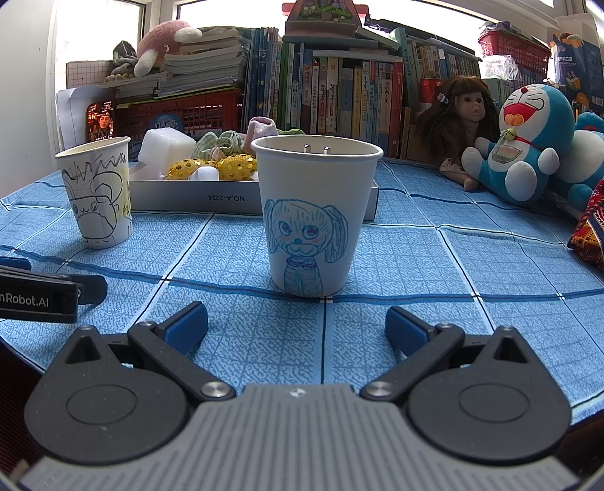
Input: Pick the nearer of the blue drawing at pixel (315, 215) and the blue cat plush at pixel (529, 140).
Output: the blue drawing
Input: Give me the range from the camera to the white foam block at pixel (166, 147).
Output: 0.321 m
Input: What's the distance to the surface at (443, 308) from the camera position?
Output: 0.162 m
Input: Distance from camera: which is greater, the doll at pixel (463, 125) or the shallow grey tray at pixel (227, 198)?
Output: the doll
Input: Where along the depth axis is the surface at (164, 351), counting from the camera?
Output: 0.068 m
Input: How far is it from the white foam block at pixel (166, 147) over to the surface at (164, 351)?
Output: 0.324 m
